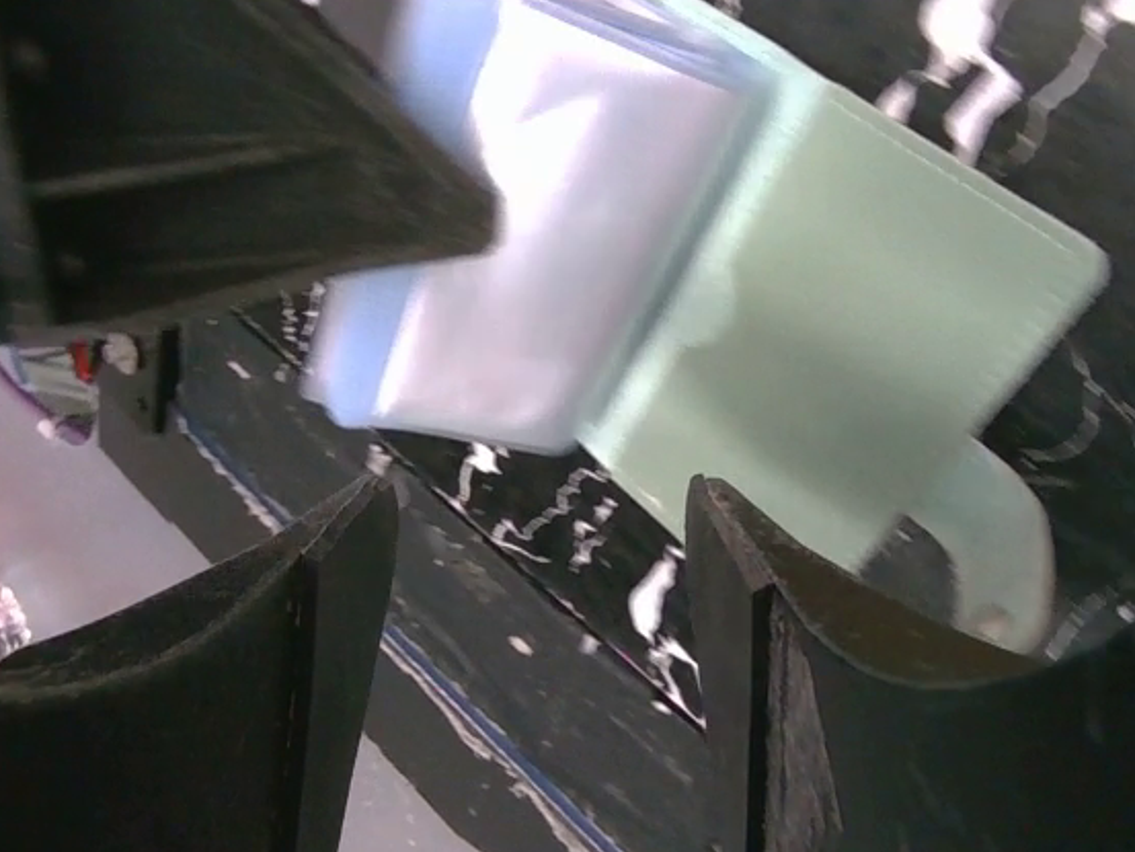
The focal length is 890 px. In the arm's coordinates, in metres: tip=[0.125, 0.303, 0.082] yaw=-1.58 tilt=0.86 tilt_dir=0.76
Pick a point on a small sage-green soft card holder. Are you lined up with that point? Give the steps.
Small sage-green soft card holder: at (879, 296)
Going straight down, the gripper lands at: (728, 400)
Offset right in the picture ≈ 0.032 m
Offset up in the picture ≈ 0.027 m
Picture right, in the arm's axes = (cos(yaw), sin(yaw)) = (cos(-1.58), sin(-1.58)) = (-0.009, -1.000)
Picture up, in the arm's axes = (-sin(yaw), cos(yaw)) = (1.000, -0.009)
Move = offset right × picture right + offset up × picture up = 0.032 × (-0.009, -1.000) + 0.027 × (1.000, -0.009) = (0.027, -0.032) m
Target = tip + move = (0.125, 0.303) + (0.027, -0.032) = (0.152, 0.271) m
Distance to move = √(0.027² + (-0.032)²) = 0.042 m
Lined up (within 0.02 m)? 0.042 ≥ 0.02, so no
